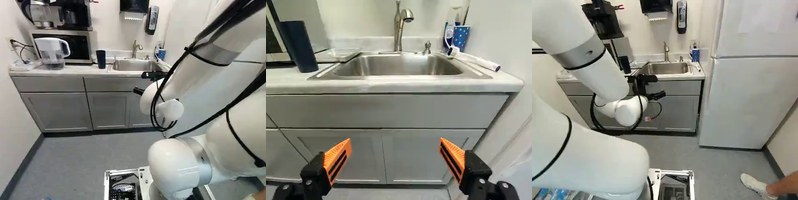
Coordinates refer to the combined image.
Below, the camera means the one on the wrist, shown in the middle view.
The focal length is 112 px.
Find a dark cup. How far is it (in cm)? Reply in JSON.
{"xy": [298, 45], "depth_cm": 39.8}
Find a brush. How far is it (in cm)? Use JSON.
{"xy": [481, 62], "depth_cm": 47.0}
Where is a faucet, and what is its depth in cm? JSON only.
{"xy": [399, 27], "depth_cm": 62.8}
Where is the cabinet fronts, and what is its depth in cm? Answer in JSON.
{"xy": [427, 109], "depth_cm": 39.9}
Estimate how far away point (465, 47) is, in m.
0.676
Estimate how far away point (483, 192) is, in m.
0.096
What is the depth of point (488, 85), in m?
0.345
